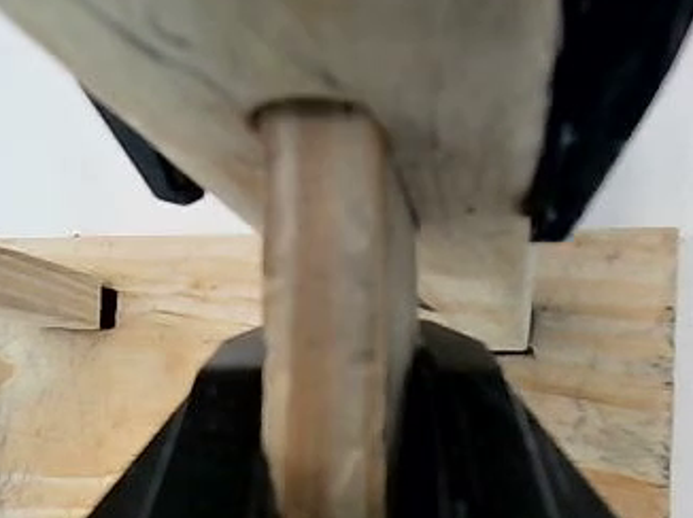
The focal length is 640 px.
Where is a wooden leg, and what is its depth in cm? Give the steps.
Position in the image: (341, 304)
Edges: (264, 420), (385, 418)
Span in the image = √((385 - 264)² + (420 - 418)²) = 121 px
True span ≈ 1.2 cm
Distance from the camera = focal length × true span / span in the image = 640 × 1.2 / 121 = 6.3 cm
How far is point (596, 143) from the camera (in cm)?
6.0
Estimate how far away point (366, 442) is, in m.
0.060
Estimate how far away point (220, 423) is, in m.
0.070
